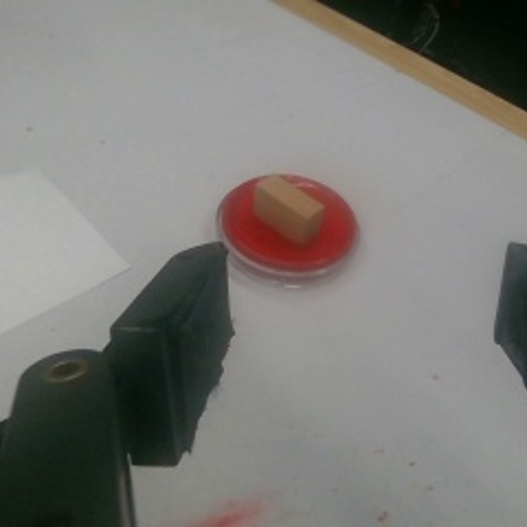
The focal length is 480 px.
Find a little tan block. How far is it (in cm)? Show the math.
Location: (290, 207)
Edges: (254, 187), (316, 229)
Size in pixels = sqrt((316 - 254)^2 + (229 - 187)^2) = 75 px
Real size: about 3.9 cm
Distance from the camera = focal length * real size / size in pixels = 480 * 3.9 / 75 = 25.0 cm
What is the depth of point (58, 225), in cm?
25.1
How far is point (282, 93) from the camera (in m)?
0.39
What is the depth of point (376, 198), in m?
0.32
